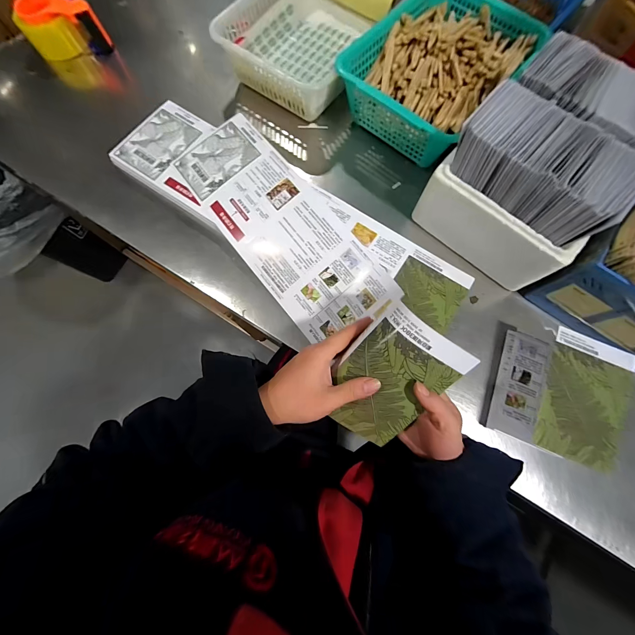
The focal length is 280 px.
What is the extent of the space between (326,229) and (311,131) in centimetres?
28.3

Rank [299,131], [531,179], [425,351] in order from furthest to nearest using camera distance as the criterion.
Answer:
[299,131], [531,179], [425,351]

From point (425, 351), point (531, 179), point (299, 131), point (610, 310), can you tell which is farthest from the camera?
point (299, 131)

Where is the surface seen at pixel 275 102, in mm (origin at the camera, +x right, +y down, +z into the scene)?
(-91, -462, 597)

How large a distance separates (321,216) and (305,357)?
25.4cm

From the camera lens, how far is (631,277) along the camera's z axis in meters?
0.345

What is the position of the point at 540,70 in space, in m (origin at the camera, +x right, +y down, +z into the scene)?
(0.320, -0.354, 0.399)

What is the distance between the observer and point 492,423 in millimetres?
417

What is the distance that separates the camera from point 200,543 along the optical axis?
0.194m

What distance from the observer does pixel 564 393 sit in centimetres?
36.3

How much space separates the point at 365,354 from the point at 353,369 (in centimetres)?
2.4

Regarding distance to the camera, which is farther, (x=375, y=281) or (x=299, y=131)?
(x=299, y=131)

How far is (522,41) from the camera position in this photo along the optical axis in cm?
54.3

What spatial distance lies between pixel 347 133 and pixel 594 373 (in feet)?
1.965

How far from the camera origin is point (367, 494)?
0.425m

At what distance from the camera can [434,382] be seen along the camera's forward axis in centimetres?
30.3

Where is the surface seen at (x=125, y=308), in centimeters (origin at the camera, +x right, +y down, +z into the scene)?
(-100.6, -4.7, 145.1)

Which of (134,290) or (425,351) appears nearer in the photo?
(425,351)

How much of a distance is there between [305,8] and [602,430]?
99.7cm

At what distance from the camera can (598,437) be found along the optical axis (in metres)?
0.361

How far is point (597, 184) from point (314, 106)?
48.9cm

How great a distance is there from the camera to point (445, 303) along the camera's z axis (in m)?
0.450

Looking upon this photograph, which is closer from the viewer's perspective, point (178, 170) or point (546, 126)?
point (546, 126)
